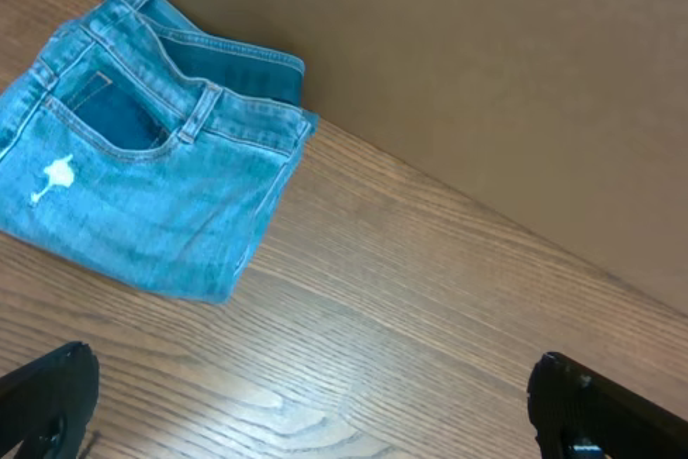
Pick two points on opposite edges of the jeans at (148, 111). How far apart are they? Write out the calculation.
Real span: about 20.5 cm
Endpoints: (78, 262), (190, 22)
Apparent span = sqrt((190 - 78)^2 + (262 - 22)^2) = 265 px
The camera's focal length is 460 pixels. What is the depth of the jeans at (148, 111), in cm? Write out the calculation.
Depth = focal length * real span / apparent span = 460 * 20.5 / 265 = 35.6 cm
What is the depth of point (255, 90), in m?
0.37
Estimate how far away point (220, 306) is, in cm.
37.3
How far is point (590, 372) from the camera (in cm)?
8.0
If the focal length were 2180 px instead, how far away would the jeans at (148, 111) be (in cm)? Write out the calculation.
Depth = focal length * real span / apparent span = 2180 * 20.5 / 265 = 168.6 cm
